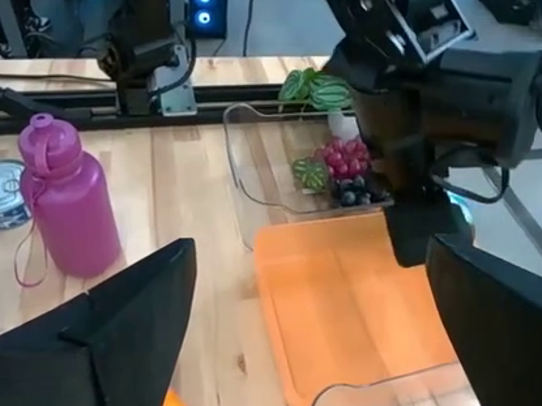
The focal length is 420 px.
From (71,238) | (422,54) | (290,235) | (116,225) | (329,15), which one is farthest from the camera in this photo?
(329,15)

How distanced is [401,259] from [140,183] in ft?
1.203

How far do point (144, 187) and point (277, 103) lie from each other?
258 mm

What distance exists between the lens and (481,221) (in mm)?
1728

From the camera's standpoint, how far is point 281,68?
30.56 inches

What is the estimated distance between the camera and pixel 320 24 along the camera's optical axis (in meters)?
2.640

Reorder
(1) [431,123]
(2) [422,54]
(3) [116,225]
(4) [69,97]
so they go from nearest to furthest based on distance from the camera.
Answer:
1. (2) [422,54]
2. (1) [431,123]
3. (3) [116,225]
4. (4) [69,97]

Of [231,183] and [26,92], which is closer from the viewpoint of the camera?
[231,183]

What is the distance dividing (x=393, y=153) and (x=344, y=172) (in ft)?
0.764

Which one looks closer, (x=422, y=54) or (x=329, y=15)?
(x=422, y=54)

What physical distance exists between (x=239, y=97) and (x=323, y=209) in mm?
249

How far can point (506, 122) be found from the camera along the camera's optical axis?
0.815ft

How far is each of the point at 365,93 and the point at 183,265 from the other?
0.802ft

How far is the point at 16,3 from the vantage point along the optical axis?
1.479 m

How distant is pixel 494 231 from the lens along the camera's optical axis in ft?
5.579

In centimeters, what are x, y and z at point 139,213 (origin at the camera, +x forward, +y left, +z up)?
(53.5, 16.5, -1.3)

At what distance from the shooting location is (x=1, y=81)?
0.656m

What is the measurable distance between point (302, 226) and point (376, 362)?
162 millimetres

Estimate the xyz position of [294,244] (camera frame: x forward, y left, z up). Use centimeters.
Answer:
(49.5, -2.7, -4.8)

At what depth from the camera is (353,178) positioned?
1.818 ft

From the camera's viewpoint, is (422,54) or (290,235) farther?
(290,235)

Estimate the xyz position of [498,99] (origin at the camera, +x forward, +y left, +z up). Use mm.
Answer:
(249, -136, 62)

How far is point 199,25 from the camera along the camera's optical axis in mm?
2294
